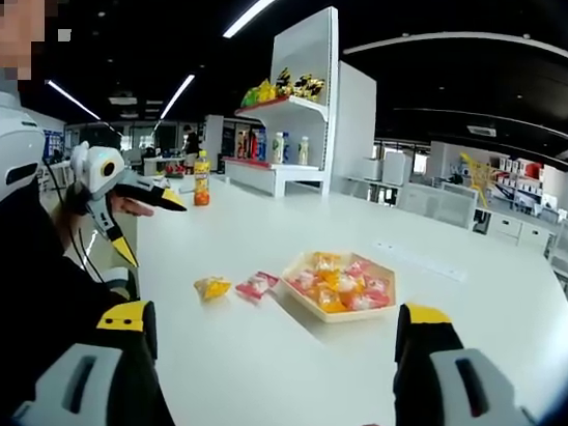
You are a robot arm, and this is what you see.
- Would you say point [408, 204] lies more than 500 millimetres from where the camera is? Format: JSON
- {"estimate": true}
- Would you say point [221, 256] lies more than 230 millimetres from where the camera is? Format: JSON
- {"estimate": true}
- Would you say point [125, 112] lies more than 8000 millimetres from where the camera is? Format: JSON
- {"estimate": false}
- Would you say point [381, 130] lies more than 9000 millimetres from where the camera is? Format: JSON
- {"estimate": false}
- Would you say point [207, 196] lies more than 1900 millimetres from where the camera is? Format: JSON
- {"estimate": false}
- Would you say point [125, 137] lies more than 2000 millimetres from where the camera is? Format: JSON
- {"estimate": true}
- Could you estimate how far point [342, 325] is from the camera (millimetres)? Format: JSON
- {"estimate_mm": 280}
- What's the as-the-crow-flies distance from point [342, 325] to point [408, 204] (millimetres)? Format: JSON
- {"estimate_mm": 1025}
